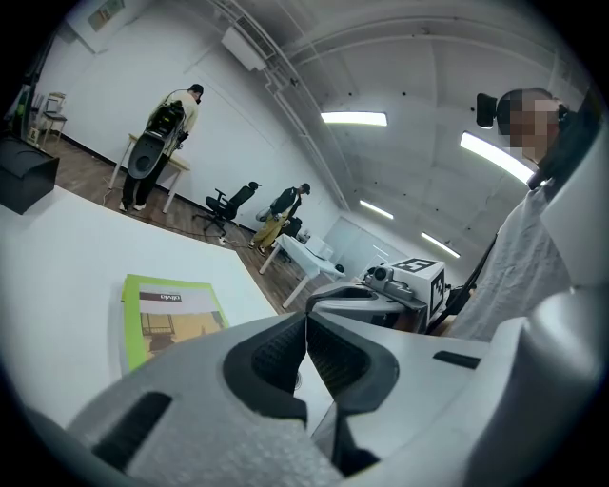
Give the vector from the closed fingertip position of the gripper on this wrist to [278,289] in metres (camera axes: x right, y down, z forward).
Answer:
(-0.395, 0.675, 2.048)

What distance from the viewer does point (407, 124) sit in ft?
5.960

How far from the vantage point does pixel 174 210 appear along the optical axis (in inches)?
73.83

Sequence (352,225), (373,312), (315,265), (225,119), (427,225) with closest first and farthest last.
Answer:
1. (373,312)
2. (315,265)
3. (225,119)
4. (427,225)
5. (352,225)

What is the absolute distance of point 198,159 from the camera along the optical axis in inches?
86.76

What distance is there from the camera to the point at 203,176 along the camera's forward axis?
243.3 cm

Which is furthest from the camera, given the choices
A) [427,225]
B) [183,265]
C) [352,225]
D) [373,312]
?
[352,225]

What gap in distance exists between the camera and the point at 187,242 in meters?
0.387

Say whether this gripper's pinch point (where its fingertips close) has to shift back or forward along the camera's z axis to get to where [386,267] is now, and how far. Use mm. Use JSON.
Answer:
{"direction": "forward", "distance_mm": 86}

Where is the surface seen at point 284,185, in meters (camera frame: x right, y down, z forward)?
(-0.507, -1.601, 3.818)

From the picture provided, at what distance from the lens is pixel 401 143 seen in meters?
2.324

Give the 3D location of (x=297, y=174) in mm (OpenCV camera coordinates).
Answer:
(-170, -1952, 3893)

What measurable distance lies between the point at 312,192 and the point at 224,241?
3281 mm

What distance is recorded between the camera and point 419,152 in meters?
2.195

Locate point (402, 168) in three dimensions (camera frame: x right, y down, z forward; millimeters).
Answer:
(2469, -1854, 2967)

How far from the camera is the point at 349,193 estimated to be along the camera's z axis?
17.355 ft

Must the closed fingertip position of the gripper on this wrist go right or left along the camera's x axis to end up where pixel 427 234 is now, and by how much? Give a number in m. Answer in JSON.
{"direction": "right", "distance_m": 3.292}

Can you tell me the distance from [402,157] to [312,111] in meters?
2.361

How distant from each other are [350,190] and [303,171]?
86.70 inches

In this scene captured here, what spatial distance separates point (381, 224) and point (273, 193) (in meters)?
3.944

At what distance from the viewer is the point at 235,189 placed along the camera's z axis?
9.976 feet

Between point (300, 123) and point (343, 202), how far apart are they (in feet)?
10.983

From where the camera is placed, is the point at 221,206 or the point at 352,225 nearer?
the point at 221,206

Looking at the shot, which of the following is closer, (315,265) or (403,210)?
(315,265)

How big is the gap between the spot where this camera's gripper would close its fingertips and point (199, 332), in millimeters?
218

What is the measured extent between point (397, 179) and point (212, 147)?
4.562 meters
